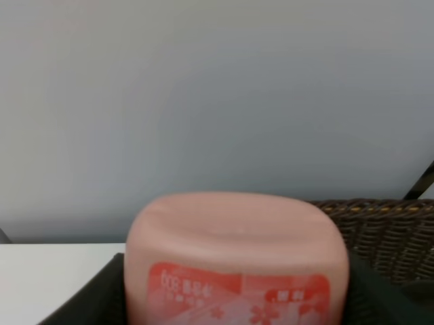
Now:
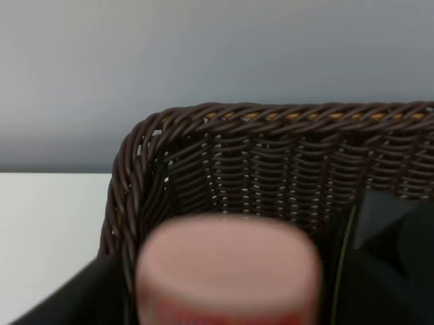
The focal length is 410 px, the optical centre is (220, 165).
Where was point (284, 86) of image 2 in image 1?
[251, 179]
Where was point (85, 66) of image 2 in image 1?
[122, 170]
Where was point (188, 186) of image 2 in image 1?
hidden
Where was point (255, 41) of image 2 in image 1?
[230, 155]
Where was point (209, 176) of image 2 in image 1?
hidden
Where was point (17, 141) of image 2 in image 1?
[68, 215]
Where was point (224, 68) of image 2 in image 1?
[211, 169]
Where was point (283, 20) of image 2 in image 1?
[247, 144]
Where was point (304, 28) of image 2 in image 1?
[260, 148]
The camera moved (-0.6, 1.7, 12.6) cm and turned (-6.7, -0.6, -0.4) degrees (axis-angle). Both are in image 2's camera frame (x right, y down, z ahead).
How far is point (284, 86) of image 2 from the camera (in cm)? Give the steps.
In image 1: (251, 179)
Lens distortion: small
With the camera's turn undone = (251, 179) rotated by (6.7, 0.6, 0.4) degrees = (255, 131)
Shift in y = 131 − 86 = 45 px
Pixels from centre = 131 − 165 = -34 px
Depth = (focal length × move down − pixels from centre × move ahead) ÷ shift = (410 × 1.7 − (-34) × 12.6) ÷ 45 = (697 − (-428.4)) ÷ 45 = 1125.4 ÷ 45 = 25.0 cm
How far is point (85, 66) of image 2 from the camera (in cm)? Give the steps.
In image 1: (122, 170)
Lens distortion: small
With the camera's turn undone = (122, 170) rotated by (6.7, 0.6, 0.4) degrees = (126, 121)
Shift in y = 121 − 66 = 55 px
Pixels from centre = 121 − 165 = -44 px
Depth = (focal length × move down − pixels from centre × move ahead) ÷ shift = (410 × 1.7 − (-44) × 12.6) ÷ 55 = (697 − (-554.4)) ÷ 55 = 1251.4 ÷ 55 = 22.8 cm
